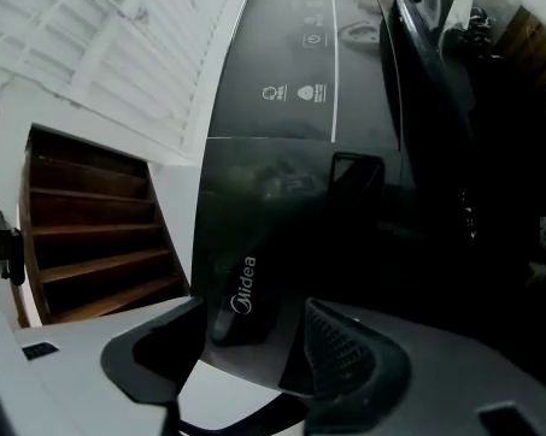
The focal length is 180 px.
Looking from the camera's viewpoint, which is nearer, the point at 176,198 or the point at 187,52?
the point at 176,198

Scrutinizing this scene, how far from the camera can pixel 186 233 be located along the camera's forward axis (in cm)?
178.1

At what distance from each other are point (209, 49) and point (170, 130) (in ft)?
6.721

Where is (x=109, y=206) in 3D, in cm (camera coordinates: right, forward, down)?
(-142.0, 121.4, -8.5)

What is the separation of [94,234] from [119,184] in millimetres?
658

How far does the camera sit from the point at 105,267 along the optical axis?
970 millimetres

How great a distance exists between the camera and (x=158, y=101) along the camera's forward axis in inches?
74.38

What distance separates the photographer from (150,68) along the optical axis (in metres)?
1.582

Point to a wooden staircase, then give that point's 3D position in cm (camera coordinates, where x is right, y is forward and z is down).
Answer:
(101,236), at (-132.0, 105.7, 16.6)

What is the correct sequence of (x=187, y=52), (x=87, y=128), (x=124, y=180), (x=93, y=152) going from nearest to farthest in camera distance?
(x=87, y=128) < (x=93, y=152) < (x=124, y=180) < (x=187, y=52)

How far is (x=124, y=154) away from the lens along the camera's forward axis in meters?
1.483

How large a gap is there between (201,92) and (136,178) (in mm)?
2120

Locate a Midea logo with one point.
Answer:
(244, 284)

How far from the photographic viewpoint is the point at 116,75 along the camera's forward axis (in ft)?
3.915

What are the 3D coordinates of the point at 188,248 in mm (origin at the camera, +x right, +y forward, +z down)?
(-873, 1763, 331)

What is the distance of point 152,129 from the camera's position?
188.6cm

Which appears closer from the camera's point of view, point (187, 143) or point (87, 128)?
point (87, 128)

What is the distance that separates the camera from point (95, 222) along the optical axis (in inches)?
43.14

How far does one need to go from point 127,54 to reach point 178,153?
143.1 centimetres
